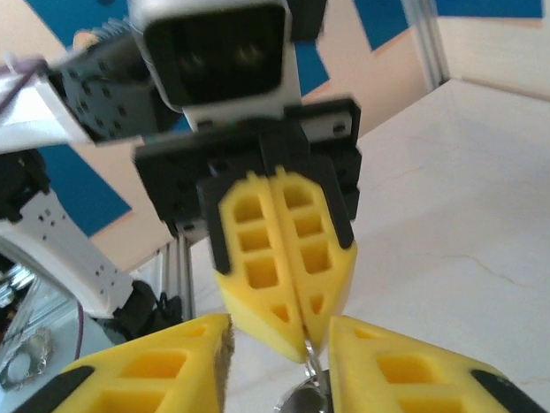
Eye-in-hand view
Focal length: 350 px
[request] How far away does the point at (42, 335) sit from the point where this was shot?
A. 278.2cm
B. 151.1cm
C. 82.1cm
D. 44.6cm
[reply] C
[request] Looking at this photo, what's the depth of the point at (424, 318)?
A. 41.4cm
B. 81.7cm
C. 21.0cm
[reply] A
[request] Determine the distance from the point at (495, 58) to the point at (114, 15).
A. 70.7cm
B. 32.8cm
[reply] A
[request] How far are the point at (424, 318) and the point at (42, 335) from each other?
A. 52.2cm
B. 19.3cm
C. 31.8cm
D. 85.7cm
[reply] D
[request] What is the depth value of the point at (114, 15)?
A. 34.6cm
B. 62.1cm
[reply] B
[request] Estimate the distance from the camera to the point at (84, 21).
A. 61.5cm
B. 237.2cm
C. 120.7cm
D. 465.9cm
[reply] A
[request] i need the depth for the point at (477, 137)
A. 59.4cm
B. 20.2cm
C. 34.6cm
[reply] A
